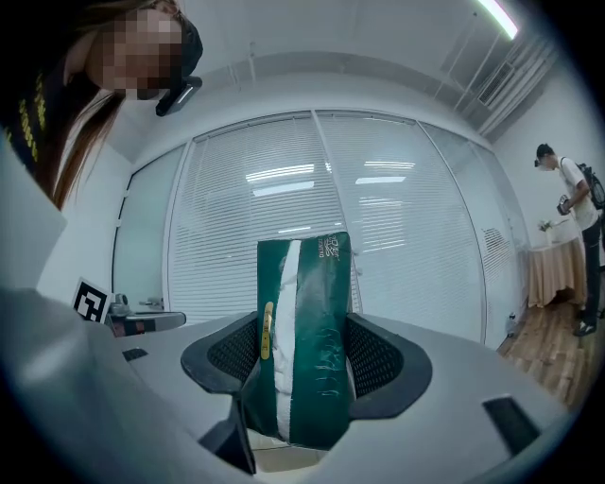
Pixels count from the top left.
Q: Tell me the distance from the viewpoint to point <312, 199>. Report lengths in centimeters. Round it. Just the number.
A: 76
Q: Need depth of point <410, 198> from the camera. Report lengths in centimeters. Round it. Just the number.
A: 76
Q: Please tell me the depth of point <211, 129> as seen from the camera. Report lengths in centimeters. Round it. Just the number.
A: 88
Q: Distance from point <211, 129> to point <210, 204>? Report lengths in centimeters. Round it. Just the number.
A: 73
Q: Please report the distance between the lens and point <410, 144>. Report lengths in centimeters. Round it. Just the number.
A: 87
